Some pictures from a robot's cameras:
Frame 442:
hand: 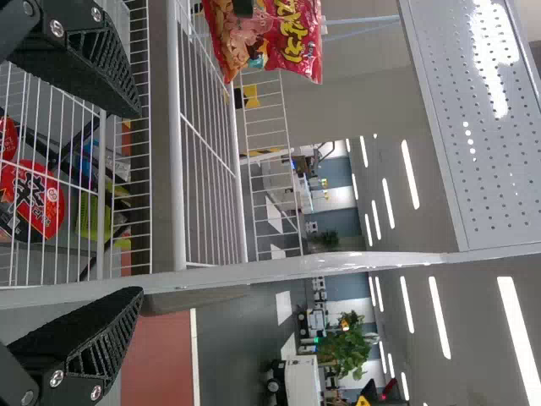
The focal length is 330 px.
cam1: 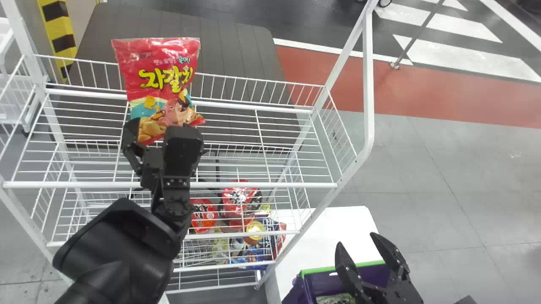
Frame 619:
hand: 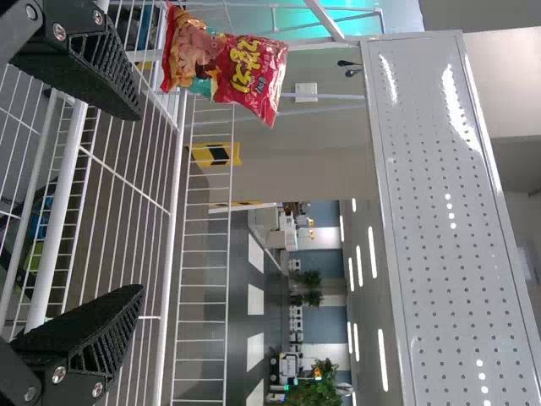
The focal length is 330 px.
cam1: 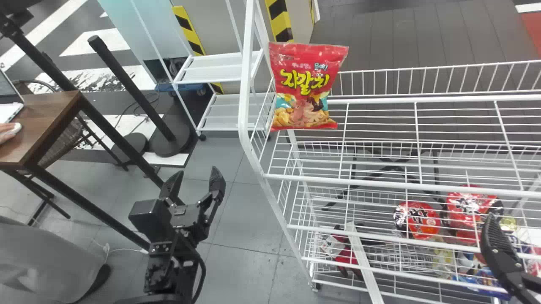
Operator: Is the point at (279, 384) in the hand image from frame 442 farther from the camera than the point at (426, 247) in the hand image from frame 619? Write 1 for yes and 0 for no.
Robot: 1
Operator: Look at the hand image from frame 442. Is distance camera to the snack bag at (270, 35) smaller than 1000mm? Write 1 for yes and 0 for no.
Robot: 1
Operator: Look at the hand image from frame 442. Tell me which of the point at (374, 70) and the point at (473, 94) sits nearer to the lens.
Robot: The point at (473, 94)
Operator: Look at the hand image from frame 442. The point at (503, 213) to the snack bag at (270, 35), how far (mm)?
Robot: Around 476mm
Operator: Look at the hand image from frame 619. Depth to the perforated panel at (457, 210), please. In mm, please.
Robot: Around 517mm
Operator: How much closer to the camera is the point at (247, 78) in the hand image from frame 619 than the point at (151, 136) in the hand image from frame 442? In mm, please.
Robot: 111mm
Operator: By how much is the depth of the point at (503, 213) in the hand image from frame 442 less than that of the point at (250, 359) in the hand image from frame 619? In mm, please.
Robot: 5538mm
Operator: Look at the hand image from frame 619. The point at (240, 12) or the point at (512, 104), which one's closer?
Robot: The point at (512, 104)
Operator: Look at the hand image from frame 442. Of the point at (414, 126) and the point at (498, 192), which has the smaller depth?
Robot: The point at (498, 192)
